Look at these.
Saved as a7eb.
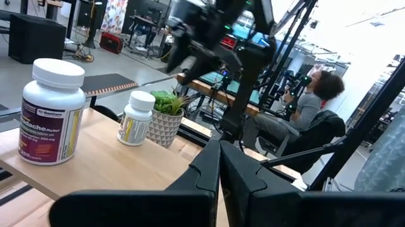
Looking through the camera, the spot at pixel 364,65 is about four hundred thirty-one centimetres away.
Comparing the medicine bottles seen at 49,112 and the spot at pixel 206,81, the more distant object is the spot at pixel 206,81.
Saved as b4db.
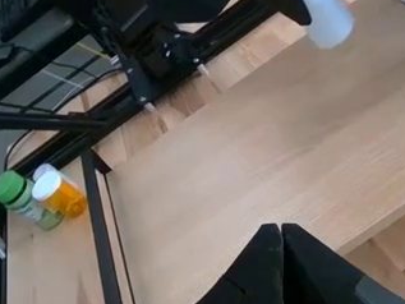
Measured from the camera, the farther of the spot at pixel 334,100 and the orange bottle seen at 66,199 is the orange bottle seen at 66,199.
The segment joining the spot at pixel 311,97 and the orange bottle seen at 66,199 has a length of forty-two centimetres.
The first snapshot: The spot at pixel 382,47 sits four hundred eleven centimetres from the camera.
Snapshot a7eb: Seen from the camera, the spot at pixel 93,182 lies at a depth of twenty-seven centimetres.
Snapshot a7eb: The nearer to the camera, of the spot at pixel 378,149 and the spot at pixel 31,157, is the spot at pixel 31,157.
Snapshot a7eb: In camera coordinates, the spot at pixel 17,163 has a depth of twenty-five centimetres.
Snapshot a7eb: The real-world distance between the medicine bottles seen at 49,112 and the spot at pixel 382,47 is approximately five hundred sixty-one centimetres.
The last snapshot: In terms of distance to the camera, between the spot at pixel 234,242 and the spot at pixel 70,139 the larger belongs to the spot at pixel 70,139.
